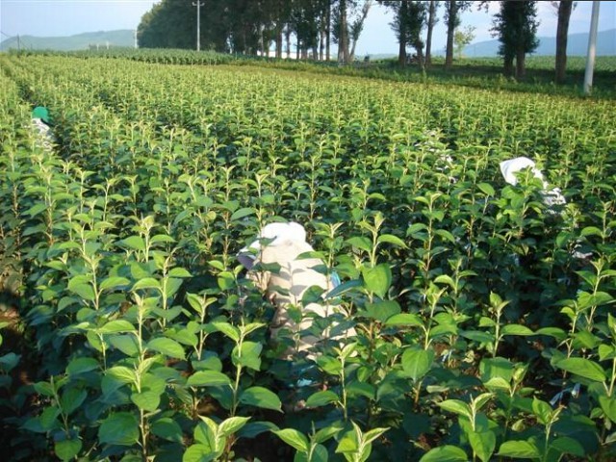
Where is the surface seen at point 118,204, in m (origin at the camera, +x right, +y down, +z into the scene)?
(-1.77, -0.25, 5.47)

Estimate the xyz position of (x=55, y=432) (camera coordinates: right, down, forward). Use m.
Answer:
(-0.99, 0.79, 2.28)

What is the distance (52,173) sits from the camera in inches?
165

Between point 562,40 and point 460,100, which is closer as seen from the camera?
point 460,100

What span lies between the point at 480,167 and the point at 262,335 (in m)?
3.55

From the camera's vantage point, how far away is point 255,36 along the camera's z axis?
67500mm

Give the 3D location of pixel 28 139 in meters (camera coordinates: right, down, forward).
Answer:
(-2.88, -0.95, 6.00)

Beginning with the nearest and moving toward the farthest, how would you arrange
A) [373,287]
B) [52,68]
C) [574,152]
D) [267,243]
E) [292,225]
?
[373,287]
[267,243]
[292,225]
[574,152]
[52,68]

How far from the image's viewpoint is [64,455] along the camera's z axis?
6.30ft

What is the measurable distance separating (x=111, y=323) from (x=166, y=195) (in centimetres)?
247

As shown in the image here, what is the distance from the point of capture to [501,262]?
13.9 ft

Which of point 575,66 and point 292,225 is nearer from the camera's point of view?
point 292,225

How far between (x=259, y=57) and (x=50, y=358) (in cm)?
4690

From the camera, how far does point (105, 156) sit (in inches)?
249

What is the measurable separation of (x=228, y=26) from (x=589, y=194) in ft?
224

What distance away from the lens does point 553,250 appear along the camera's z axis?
407 centimetres

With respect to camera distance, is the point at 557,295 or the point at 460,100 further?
the point at 460,100

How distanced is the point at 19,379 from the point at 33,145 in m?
2.71

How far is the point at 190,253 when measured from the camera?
13.5 ft

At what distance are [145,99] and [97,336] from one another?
9467 mm

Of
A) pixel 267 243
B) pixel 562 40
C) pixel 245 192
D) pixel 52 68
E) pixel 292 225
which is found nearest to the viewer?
pixel 267 243

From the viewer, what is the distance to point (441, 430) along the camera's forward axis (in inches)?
118

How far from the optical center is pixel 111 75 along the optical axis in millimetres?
18094
